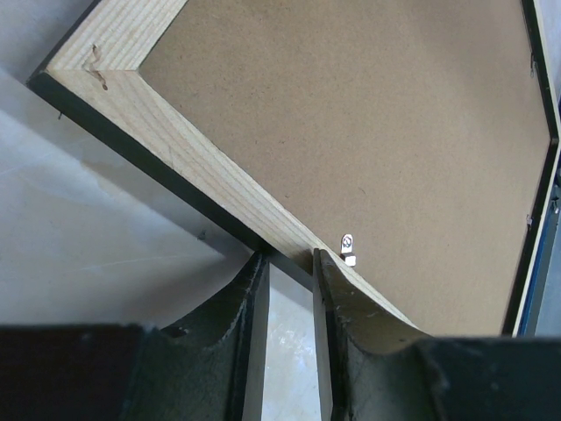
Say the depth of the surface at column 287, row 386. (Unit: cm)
Around 17.5 cm.
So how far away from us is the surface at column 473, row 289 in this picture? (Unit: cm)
Around 30.8 cm.
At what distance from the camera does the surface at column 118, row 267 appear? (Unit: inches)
Around 4.6 in.
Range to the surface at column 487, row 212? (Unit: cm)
Around 31.5 cm.
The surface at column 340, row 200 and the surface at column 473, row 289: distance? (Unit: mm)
Around 200 mm.
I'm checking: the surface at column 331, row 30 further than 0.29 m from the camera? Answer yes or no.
No.
